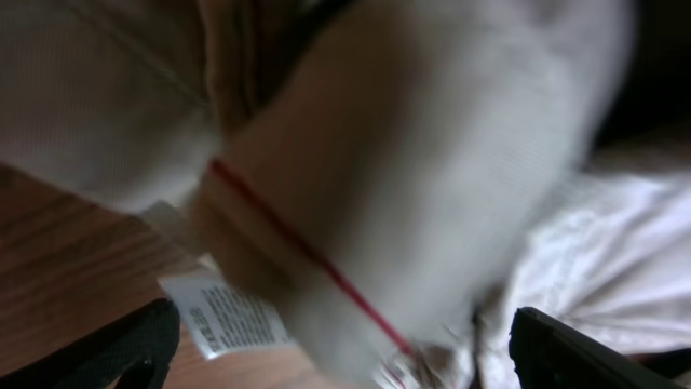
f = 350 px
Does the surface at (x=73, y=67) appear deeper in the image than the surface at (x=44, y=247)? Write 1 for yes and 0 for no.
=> 0
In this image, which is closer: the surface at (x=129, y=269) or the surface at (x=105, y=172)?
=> The surface at (x=105, y=172)
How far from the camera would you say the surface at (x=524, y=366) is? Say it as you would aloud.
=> Eighty-eight millimetres
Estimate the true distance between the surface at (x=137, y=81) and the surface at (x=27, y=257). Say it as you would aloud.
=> Seventy-three millimetres
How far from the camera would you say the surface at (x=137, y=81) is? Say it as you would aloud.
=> Ninety-nine millimetres
